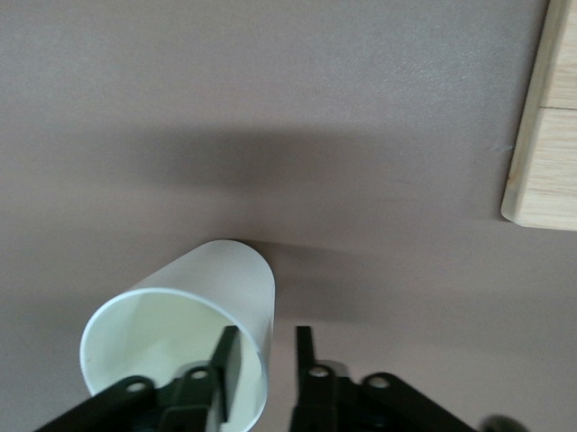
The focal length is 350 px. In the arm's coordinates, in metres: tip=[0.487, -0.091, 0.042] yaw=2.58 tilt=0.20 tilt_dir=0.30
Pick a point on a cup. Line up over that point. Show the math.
Cup: pixel (160, 328)
Spot straight below the gripper: (267, 344)
Gap right in the image: about -0.059 m
Gap up in the image: about -0.003 m
Image right, in the arm's axes = (cos(yaw), sin(yaw)) = (cos(2.58), sin(2.58)) = (-0.846, 0.533)
Image up, in the arm's axes = (-sin(yaw), cos(yaw)) = (-0.533, -0.846)
Move = gap right * image right + gap up * image up = -0.059 * (-0.846, 0.533) + (-0.003) * (-0.533, -0.846) = (0.052, -0.029) m
Target = tip + move = (0.487, -0.091) + (0.052, -0.029) = (0.539, -0.120) m
Length of the move = sqrt(0.052^2 + (-0.029)^2) = 0.060 m
Lined up before moving (within 0.02 m)? 0.060 >= 0.02, so no
